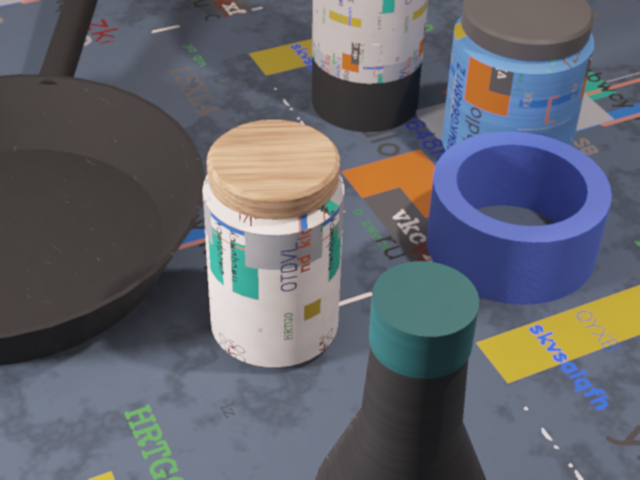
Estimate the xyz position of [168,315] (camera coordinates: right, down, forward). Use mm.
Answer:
(-85, 43, 626)

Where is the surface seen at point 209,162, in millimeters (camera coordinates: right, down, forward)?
(-54, -38, 538)

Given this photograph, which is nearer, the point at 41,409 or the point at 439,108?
the point at 41,409

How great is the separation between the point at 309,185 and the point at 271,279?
0.178 feet

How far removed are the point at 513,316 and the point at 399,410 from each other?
322mm

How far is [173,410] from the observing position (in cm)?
57.4

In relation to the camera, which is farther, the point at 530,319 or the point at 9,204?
the point at 9,204

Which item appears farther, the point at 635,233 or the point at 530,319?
the point at 635,233

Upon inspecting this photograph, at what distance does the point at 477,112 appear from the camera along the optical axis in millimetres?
691

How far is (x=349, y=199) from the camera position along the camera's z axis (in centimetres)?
70.6

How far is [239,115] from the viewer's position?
77.3cm

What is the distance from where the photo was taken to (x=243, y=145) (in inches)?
21.54

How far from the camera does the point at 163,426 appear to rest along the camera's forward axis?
22.29 inches

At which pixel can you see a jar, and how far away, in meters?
(518, 68), 0.660 meters

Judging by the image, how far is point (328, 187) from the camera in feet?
1.742

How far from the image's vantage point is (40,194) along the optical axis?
69.7cm

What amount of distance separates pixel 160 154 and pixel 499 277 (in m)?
0.225

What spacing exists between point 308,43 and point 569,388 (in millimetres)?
370
